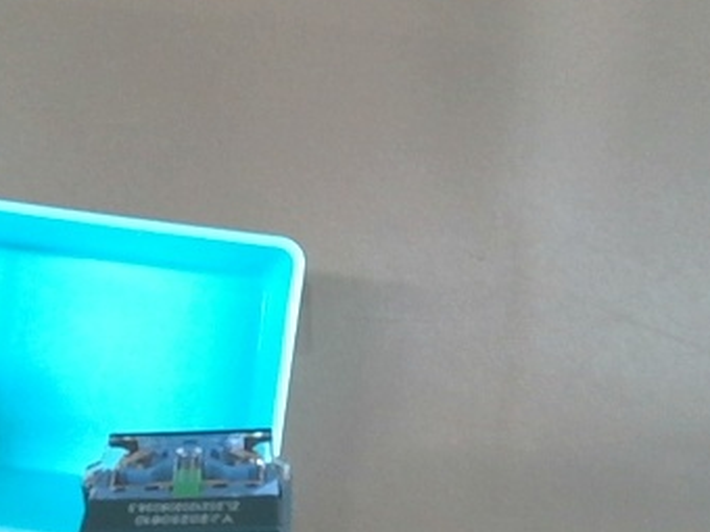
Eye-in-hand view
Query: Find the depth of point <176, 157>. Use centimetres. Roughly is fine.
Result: 33 centimetres
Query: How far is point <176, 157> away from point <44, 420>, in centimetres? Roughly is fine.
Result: 12 centimetres
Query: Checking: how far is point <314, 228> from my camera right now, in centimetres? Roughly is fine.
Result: 34 centimetres
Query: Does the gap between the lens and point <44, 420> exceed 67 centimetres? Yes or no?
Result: No
